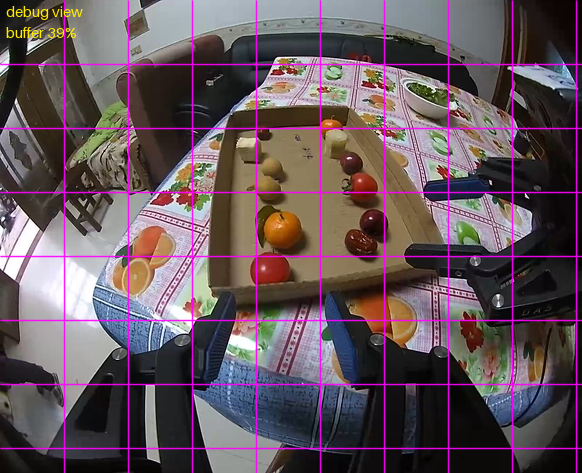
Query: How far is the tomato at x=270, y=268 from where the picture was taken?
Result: 6.7 inches.
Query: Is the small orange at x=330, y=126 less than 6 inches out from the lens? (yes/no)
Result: No.
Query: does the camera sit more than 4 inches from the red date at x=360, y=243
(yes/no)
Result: Yes.
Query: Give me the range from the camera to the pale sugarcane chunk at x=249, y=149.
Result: 10.8 inches.
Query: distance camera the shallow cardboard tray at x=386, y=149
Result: 9.9 inches.
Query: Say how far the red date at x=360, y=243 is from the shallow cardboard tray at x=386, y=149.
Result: 5.8 inches.
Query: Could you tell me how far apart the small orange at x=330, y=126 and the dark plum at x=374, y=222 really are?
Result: 7.1 inches.
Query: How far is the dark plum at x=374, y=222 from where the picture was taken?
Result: 7.8 inches.
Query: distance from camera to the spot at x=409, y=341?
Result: 5.9 inches.
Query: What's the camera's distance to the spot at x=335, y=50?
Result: 41.6 inches.
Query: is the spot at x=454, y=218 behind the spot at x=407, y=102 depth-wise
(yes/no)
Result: No.
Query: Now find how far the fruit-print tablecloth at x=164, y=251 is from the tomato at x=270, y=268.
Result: 5.1 inches.
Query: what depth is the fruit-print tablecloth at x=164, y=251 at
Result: 8.7 inches.
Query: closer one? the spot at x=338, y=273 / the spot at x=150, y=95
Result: The spot at x=338, y=273.
